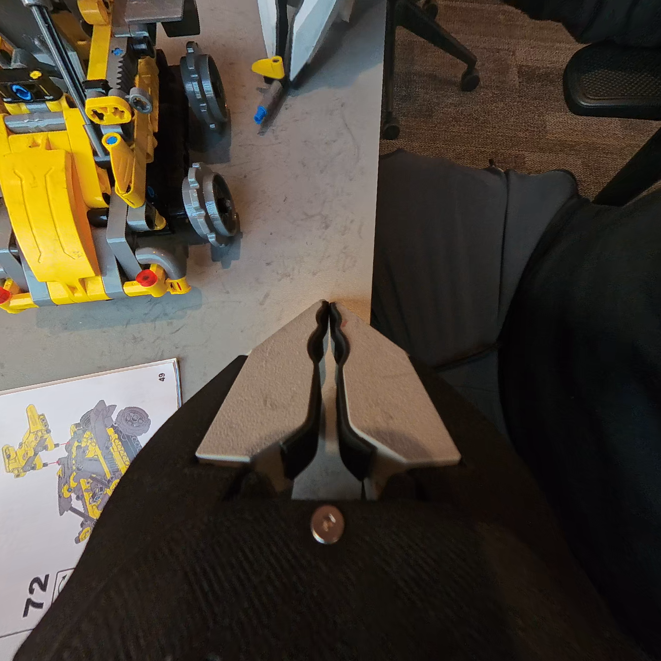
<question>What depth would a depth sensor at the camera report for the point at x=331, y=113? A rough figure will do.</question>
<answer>about 0.19 metres</answer>
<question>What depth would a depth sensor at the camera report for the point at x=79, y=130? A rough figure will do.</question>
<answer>about 0.12 metres</answer>
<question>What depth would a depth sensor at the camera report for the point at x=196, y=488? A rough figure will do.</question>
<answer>about 0.06 metres</answer>
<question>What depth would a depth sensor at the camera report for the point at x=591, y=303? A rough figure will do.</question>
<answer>about 0.18 metres</answer>
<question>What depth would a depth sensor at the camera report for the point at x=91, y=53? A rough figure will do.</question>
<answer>about 0.12 metres</answer>
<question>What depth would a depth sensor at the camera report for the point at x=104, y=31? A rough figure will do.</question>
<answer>about 0.13 metres</answer>
